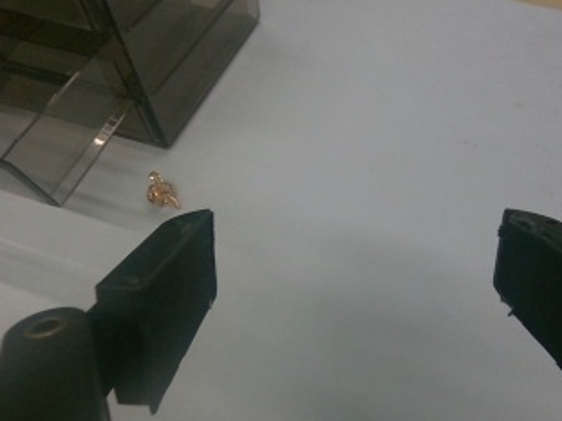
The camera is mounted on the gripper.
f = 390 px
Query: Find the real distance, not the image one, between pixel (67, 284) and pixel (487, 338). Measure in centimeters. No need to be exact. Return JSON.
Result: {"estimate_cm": 19}
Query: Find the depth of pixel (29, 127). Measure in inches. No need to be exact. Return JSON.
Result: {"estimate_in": 6}
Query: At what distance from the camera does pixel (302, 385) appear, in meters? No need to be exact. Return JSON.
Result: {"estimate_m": 0.16}
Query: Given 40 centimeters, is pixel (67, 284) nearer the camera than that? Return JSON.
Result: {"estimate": true}
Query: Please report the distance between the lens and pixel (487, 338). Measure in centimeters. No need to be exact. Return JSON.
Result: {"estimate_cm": 16}
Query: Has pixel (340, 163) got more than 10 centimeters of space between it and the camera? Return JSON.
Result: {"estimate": true}
